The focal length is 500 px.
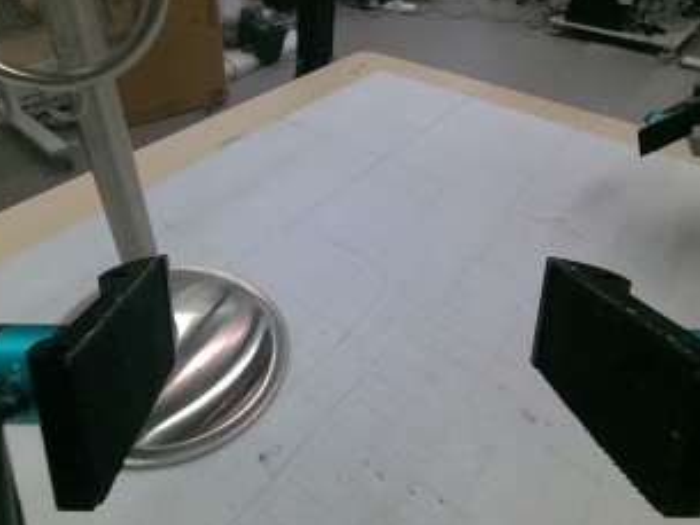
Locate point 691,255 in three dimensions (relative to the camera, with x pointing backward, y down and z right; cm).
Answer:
(-40.7, -0.5, 26.2)

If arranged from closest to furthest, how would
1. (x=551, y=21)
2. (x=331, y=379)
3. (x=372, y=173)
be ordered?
(x=331, y=379), (x=372, y=173), (x=551, y=21)

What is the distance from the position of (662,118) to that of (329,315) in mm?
291

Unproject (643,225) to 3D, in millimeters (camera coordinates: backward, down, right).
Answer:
(-432, -30, 240)

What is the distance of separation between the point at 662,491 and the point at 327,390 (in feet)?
0.72

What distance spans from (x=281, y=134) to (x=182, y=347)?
286 millimetres

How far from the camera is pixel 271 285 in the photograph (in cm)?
34.0

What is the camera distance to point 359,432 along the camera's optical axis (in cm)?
26.5

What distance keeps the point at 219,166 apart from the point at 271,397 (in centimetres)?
25.2

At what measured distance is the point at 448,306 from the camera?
0.34 metres

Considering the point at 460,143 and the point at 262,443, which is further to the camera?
the point at 460,143

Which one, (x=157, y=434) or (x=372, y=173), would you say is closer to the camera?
(x=157, y=434)

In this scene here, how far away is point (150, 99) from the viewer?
1791mm

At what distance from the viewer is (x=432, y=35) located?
2.87 meters

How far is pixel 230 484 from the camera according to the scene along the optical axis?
23.5 cm

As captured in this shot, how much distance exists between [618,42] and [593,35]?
13.9 cm

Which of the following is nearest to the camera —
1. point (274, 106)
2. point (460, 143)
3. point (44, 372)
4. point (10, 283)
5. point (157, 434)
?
point (44, 372)

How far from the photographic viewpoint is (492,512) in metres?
0.24

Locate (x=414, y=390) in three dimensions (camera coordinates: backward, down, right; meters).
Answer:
(-0.287, 0.073, 0.036)

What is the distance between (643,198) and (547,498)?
12.62 inches

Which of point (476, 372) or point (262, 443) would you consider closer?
point (262, 443)

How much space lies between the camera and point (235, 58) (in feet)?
7.41

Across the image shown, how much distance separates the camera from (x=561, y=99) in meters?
2.30
